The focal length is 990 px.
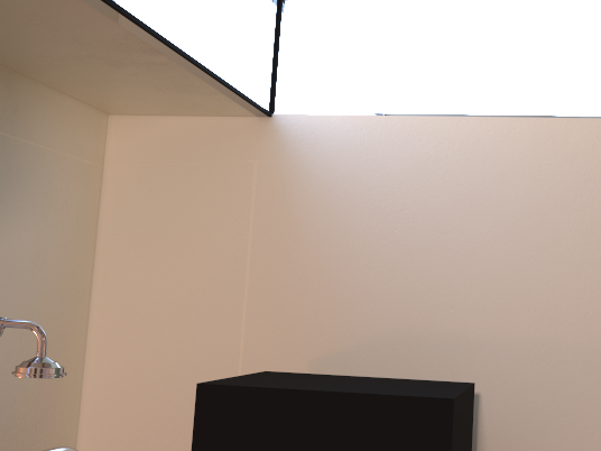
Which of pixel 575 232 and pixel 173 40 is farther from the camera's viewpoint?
pixel 575 232

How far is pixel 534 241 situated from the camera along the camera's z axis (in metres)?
4.26

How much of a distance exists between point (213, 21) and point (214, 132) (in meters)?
0.79

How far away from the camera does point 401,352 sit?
436cm

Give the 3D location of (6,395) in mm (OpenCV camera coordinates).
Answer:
(-1162, 674, 4106)

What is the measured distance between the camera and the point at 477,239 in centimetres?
433

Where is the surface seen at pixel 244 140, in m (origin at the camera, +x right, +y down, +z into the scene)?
(-0.25, -0.39, 4.66)

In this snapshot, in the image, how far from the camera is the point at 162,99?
173 inches

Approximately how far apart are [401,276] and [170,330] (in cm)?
110

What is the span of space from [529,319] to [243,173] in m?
1.46

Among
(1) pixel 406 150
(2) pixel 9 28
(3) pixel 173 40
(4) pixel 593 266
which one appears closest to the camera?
(2) pixel 9 28

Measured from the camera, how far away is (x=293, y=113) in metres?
4.63

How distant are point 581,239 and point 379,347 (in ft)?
3.29

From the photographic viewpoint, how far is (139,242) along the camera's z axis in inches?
186

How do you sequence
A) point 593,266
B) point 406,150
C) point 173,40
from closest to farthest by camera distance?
point 173,40 < point 593,266 < point 406,150

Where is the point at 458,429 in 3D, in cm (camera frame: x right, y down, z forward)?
(54, 69, 336)

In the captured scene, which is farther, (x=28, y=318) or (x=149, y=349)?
(x=149, y=349)

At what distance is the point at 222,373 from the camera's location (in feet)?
15.0

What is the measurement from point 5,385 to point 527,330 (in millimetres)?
2155

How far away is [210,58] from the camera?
3.98 meters

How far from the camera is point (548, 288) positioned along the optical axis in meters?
4.22

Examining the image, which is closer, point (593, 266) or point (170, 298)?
point (593, 266)

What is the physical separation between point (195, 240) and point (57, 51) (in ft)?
4.21
